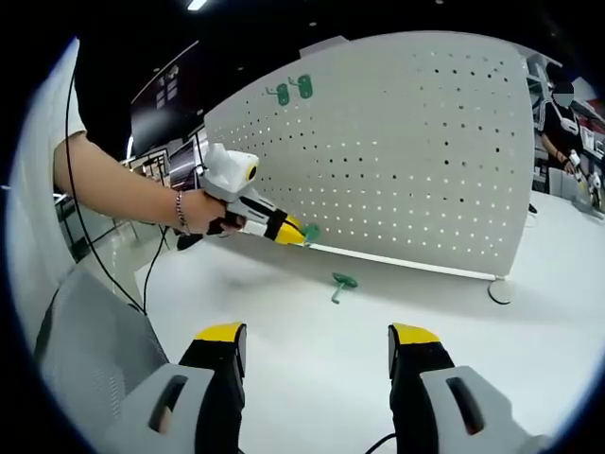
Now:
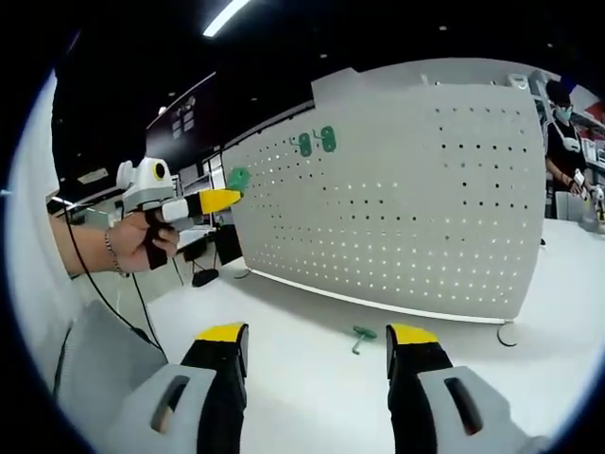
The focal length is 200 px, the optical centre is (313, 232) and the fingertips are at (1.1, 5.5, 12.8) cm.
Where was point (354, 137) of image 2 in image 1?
[332, 84]
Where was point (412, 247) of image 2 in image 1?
[393, 190]
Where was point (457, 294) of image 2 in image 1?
[442, 243]
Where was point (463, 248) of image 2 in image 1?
[448, 191]
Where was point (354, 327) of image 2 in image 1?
[333, 275]
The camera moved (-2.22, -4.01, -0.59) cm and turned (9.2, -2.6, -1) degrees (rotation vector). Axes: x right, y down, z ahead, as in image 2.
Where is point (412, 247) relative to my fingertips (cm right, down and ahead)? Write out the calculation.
Match in image 1: (393, 190)
Lens distortion: too large to triangulate
Depth ≈ 28.6 cm
Right of the camera ≈ 15.4 cm
Down from the camera ≈ 2.3 cm
From the fingertips = (right, down, depth) - fingertips = (15.4, 2.3, 28.6) - (1.1, 5.5, 12.8) = (14.3, -3.2, 15.8) cm
Would closing now pinch that exact spot? no
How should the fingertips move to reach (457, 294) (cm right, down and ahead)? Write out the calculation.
Match in image 1: (442, 243)
Lens distortion: too large to triangulate
Depth ≈ 25.6 cm
Right of the camera ≈ 23.5 cm
Down from the camera ≈ 10.2 cm
From the fingertips = (right, down, depth) - fingertips = (23.5, 10.2, 25.6) - (1.1, 5.5, 12.8) = (22.4, 4.7, 12.8) cm
Would closing now pinch that exact spot? no
